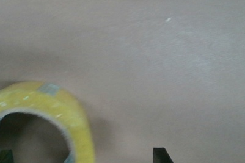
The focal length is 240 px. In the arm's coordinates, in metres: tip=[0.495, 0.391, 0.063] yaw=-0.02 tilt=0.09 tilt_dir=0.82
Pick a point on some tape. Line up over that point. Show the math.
Tape: pixel (24, 146)
Going straight down, the gripper lands at: (83, 143)
Error right in the picture ≈ -0.055 m
Error up in the picture ≈ -0.016 m
Picture right, in the arm's axes = (cos(yaw), sin(yaw)) = (cos(-0.02), sin(-0.02)) = (1.000, -0.020)
Picture up, in the arm's axes = (-sin(yaw), cos(yaw)) = (0.020, 1.000)
Move = error right × picture right + error up × picture up = -0.055 × (1.000, -0.020) + (-0.016) × (0.020, 1.000) = (-0.055, -0.015) m
Target = tip + move = (0.495, 0.391) + (-0.055, -0.015) = (0.440, 0.376) m
Length of the move = √((-0.055)² + (-0.015)²) = 0.057 m
Lined up to begin with (within 0.02 m)? 0.057 ≥ 0.02, so no
